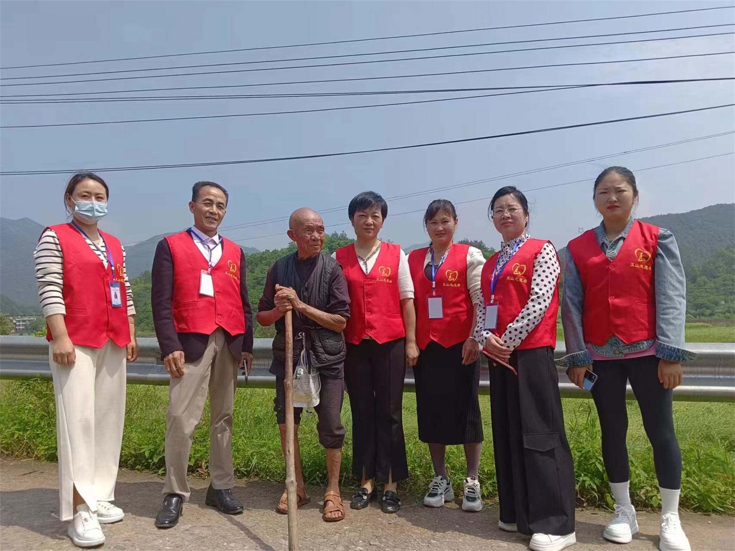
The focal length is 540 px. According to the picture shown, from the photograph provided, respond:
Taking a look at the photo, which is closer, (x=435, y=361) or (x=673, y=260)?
(x=673, y=260)

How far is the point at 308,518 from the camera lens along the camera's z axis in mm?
3338

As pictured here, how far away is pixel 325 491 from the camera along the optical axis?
3.81m

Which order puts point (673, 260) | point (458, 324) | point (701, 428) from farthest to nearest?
point (701, 428) → point (458, 324) → point (673, 260)

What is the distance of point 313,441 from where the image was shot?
4188 mm

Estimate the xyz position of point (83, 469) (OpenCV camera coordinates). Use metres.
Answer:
(-1.64, 1.12, 3.09)

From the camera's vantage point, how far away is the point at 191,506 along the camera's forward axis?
11.6ft

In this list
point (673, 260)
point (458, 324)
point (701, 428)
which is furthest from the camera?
point (701, 428)

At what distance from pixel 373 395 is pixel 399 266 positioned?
0.89 m

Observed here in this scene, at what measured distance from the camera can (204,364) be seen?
3.40 meters

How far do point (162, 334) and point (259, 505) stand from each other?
4.34 ft

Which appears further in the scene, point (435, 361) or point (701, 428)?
point (701, 428)

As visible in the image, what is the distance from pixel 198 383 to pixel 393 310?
1327 millimetres

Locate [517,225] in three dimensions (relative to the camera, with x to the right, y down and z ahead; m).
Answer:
(0.91, -0.30, 3.25)

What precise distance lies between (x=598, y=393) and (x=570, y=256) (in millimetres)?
818

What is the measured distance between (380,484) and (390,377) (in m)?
0.76

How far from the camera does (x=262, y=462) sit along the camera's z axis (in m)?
4.07

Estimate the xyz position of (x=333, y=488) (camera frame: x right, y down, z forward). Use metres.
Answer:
(-0.22, 1.36, 3.42)

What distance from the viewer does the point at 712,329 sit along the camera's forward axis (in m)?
12.1

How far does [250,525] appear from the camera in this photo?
3244 mm

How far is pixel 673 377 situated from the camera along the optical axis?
2846 mm

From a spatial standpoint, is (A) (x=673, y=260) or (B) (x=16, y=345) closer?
(A) (x=673, y=260)

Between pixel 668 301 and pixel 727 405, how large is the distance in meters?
2.47
